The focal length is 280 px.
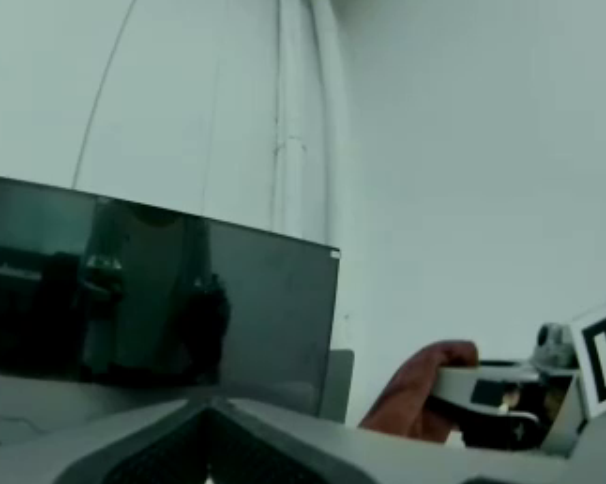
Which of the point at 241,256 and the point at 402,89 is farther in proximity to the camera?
the point at 402,89

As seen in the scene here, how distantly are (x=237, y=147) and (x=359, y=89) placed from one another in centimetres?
66.5

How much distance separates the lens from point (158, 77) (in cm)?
62.8

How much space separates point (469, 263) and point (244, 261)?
0.623 meters

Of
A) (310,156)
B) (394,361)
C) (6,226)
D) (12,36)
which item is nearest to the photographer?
(6,226)

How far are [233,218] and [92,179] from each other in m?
0.356

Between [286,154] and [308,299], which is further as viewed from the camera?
[286,154]

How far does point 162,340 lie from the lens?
31.9 cm

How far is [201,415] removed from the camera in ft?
0.289

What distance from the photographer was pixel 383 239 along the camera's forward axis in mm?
930

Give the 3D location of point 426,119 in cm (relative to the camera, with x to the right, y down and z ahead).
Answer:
(41.4, -39.2, 91.5)

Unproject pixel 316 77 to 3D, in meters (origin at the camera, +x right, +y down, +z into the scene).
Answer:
(0.079, -0.643, 1.075)

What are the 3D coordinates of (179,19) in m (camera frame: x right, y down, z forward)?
(-0.329, -0.706, 0.703)

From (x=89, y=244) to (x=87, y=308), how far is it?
79 millimetres

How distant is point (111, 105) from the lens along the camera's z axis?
1.745 ft

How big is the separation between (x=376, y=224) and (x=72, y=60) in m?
0.981

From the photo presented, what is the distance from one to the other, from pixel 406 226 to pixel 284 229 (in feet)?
1.334

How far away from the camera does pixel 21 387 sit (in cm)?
19.4

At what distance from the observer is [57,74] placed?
445mm

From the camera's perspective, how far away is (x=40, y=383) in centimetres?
21.1

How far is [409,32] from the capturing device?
0.998 metres

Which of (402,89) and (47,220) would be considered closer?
(47,220)

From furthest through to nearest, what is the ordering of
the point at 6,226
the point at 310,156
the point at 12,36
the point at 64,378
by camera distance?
the point at 310,156 → the point at 12,36 → the point at 64,378 → the point at 6,226
